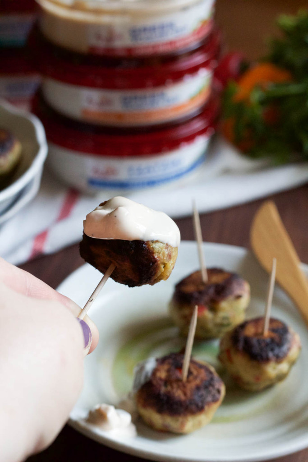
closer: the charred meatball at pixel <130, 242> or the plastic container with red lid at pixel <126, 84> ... the charred meatball
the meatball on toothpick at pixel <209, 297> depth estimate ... 44.8 cm
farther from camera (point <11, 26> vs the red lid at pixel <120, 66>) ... point <11, 26>
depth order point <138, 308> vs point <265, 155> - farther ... point <265, 155>
